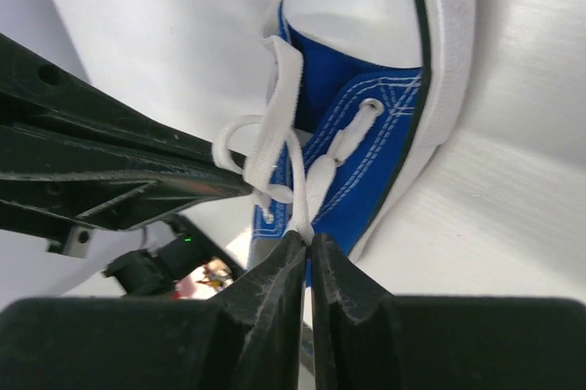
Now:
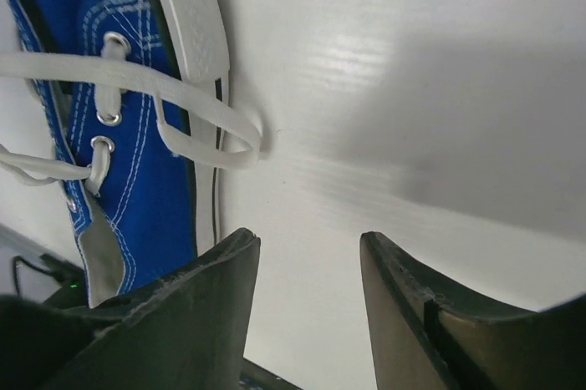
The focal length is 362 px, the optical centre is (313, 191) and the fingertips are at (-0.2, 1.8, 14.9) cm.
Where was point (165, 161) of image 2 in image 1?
[361, 200]
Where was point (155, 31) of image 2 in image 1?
[412, 104]
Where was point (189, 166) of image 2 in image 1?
[377, 205]
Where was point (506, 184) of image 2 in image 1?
out of view
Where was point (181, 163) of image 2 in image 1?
[373, 202]
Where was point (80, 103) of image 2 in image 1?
[315, 146]
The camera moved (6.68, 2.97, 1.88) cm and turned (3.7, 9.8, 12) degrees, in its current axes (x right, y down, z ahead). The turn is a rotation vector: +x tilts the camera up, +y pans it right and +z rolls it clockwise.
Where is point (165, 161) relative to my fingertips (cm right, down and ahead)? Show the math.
In image 1: (361, 200)
Lens distortion: small
Without the rotation = (361, 200) rotated by (-3.7, -9.8, -12) degrees = (303, 219)
Parallax in x = 303 - 165 = 138 px
Pixels from centre = 303 - 313 = -10 px
Depth = (focal length * move right - pixels from centre * move ahead) / parallax = (362 * 6.68 - (-10) * 1.88) / 138 = (2418.16 - (-18.8)) / 138 = 2436.96 / 138 = 17.7 cm
Right of the camera = (x - centre x) * depth / focal length = (165 - 313) * 17.7 / 362 = -7.2 cm
Down from the camera = (y - centre y) * depth / focal length = (161 - 191) * 17.7 / 362 = -1.5 cm
Offset = (right, down, depth) - fingertips = (-7.2, -1.5, 17.7) - (-0.2, 1.8, 14.9) = (-7.0, -3.3, 2.8) cm
If I closed now, would that point be between the fingertips? no
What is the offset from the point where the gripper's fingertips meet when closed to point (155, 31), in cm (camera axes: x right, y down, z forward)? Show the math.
In image 1: (412, 104)
Lens distortion: small
Without the rotation = (412, 104) rotated by (-3.7, -9.8, -12) degrees = (331, 119)
Parallax in x = 331 - 155 = 176 px
Pixels from centre = 331 - 313 = 18 px
Depth = (focal length * move right - pixels from centre * move ahead) / parallax = (362 * 6.68 - 18 * 1.88) / 176 = (2418.16 - 33.84) / 176 = 2384.32 / 176 = 13.5 cm
Right of the camera = (x - centre x) * depth / focal length = (155 - 313) * 13.5 / 362 = -5.9 cm
Down from the camera = (y - centre y) * depth / focal length = (31 - 191) * 13.5 / 362 = -6.0 cm
Offset = (right, down, depth) - fingertips = (-5.9, -6.0, 13.5) - (-0.2, 1.8, 14.9) = (-5.7, -7.8, -1.4) cm
If I closed now, would that point be between the fingertips? no
